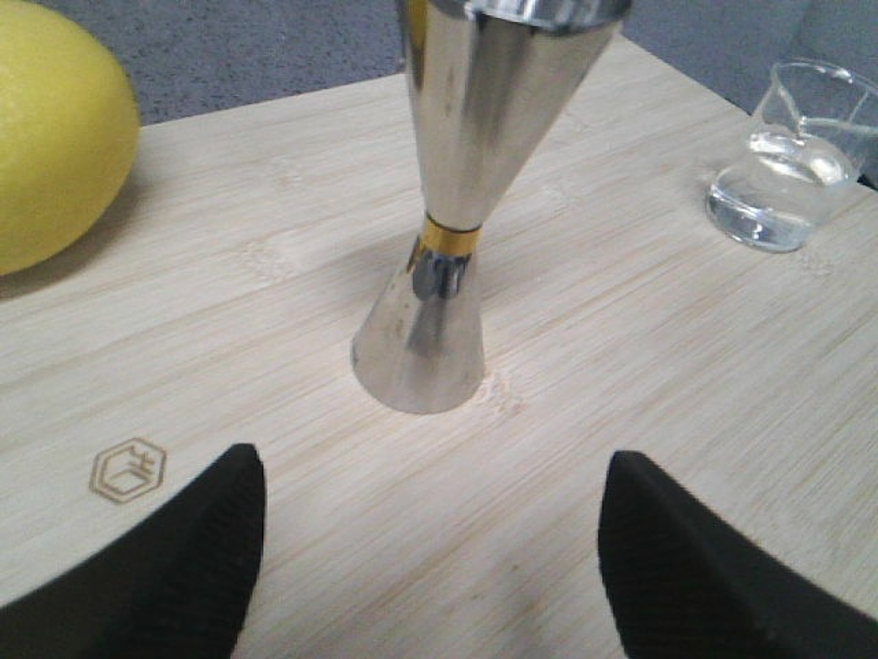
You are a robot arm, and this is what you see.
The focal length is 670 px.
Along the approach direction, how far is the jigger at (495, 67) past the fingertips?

2.8 centimeters

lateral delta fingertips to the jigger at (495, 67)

right: 1.1 centimeters

